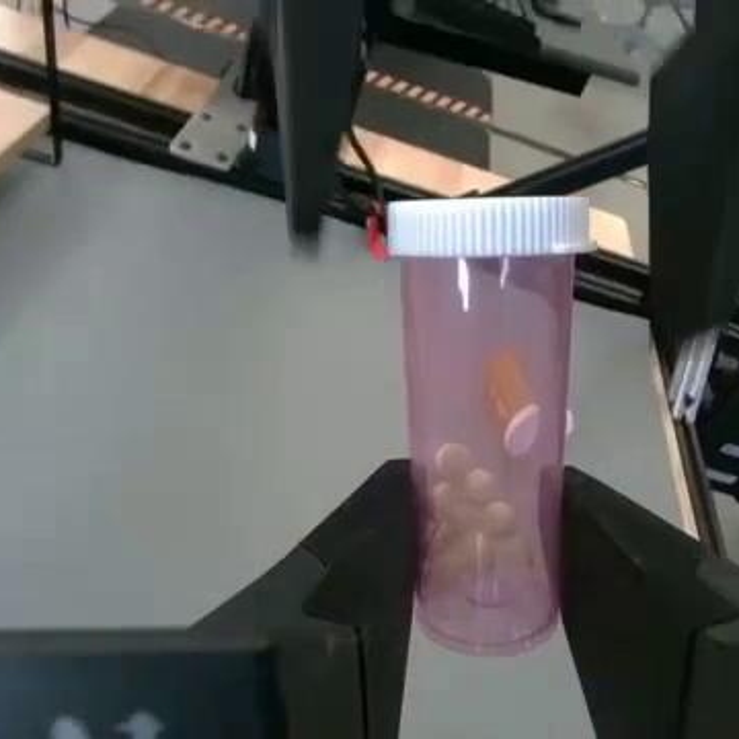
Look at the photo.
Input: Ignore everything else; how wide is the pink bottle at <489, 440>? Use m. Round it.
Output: 0.02m
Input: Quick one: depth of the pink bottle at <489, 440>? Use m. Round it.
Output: 0.09m
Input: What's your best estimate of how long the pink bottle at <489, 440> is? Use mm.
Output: 63mm
